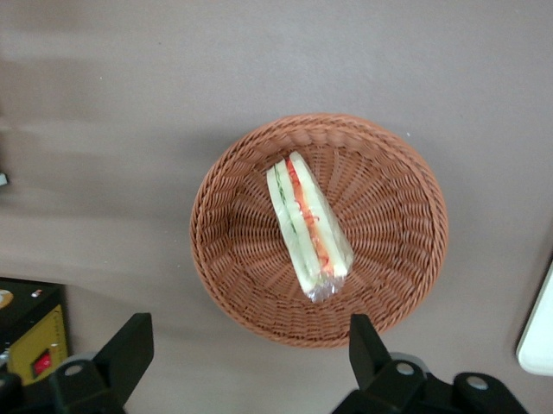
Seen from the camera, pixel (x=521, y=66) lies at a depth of 367 mm.
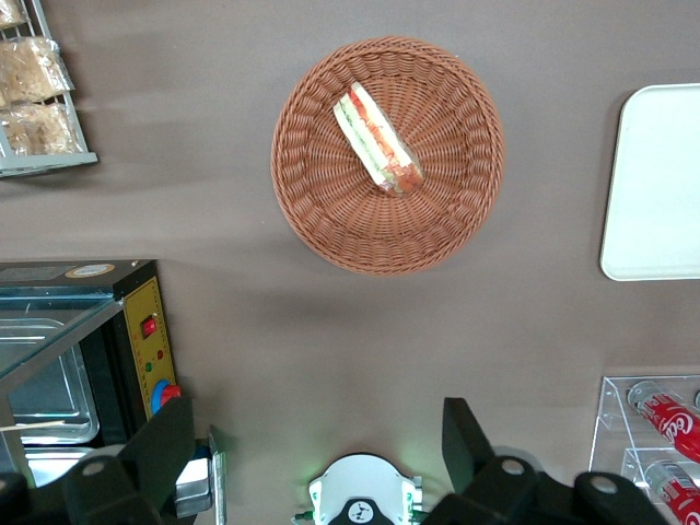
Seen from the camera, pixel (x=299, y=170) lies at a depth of 574 mm.
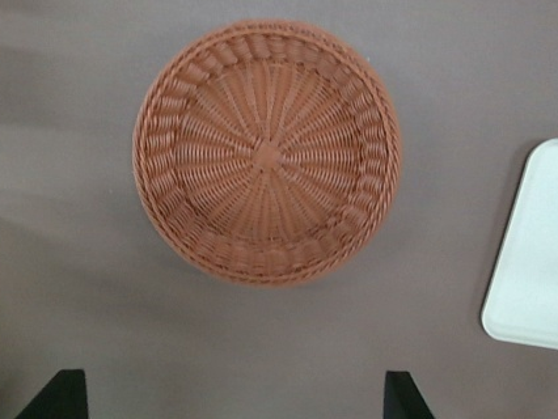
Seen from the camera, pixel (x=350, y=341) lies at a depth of 668 mm.
